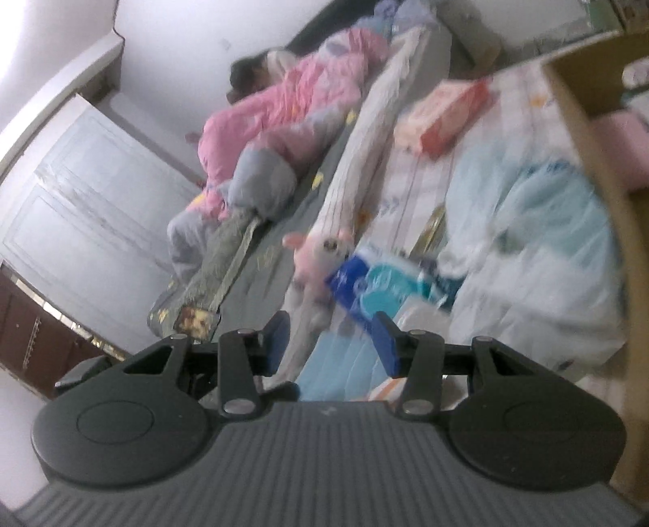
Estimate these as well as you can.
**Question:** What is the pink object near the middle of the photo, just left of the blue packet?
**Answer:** A pink plush toy

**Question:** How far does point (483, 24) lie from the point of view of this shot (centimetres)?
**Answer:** 122

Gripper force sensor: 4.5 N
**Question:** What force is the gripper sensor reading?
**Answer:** 4.5 N

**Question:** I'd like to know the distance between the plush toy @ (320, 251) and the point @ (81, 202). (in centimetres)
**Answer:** 307

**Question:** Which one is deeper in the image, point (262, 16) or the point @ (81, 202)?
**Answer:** point @ (81, 202)

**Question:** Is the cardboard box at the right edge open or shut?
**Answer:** Open

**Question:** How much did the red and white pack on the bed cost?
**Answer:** Can't tell from the photo

